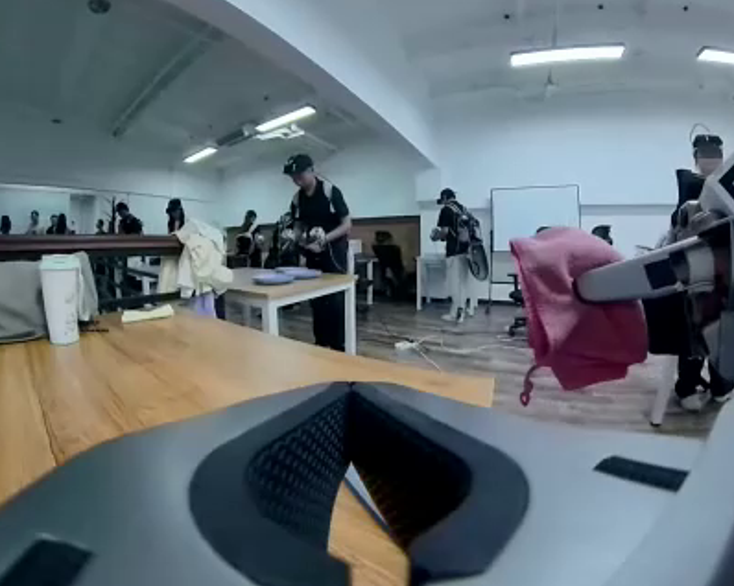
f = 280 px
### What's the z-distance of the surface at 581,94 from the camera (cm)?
about 284.5 cm

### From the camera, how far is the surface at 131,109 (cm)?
about 313.5 cm

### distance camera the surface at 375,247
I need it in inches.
about 163.2 in

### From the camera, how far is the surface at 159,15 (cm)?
about 158.4 cm

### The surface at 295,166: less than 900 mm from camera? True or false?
false

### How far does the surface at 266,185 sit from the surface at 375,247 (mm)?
about 2880 mm

